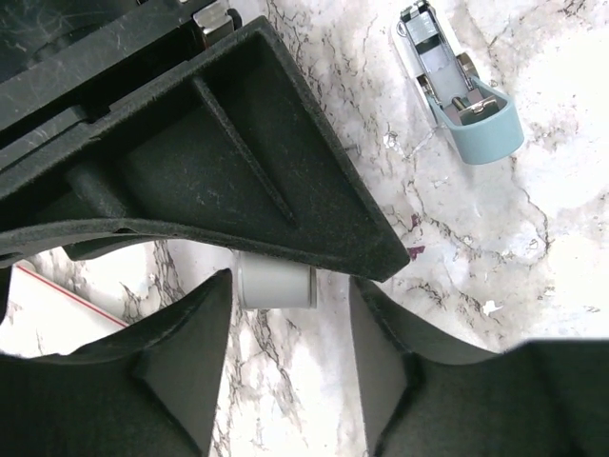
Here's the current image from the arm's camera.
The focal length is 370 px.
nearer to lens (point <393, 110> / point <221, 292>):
point <221, 292>
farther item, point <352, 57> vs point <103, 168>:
point <352, 57>
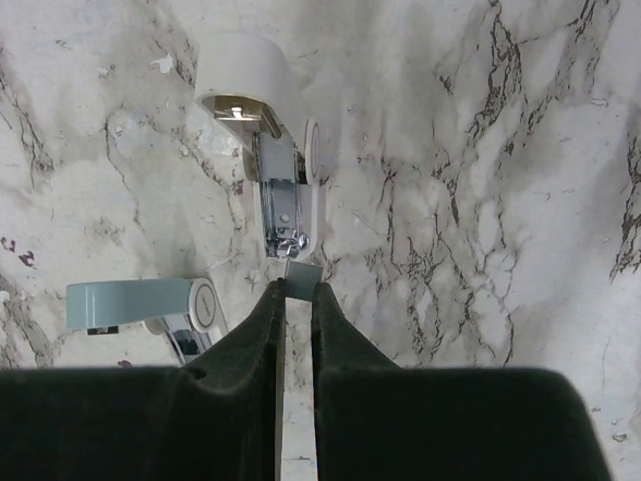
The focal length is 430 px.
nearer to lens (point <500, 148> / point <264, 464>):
point <264, 464>
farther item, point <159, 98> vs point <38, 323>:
point <38, 323>
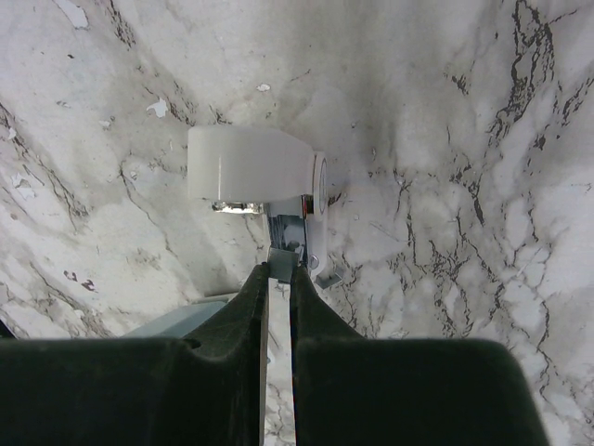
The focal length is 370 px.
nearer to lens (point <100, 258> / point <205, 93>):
point <205, 93>
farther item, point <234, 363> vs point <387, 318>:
point <387, 318>
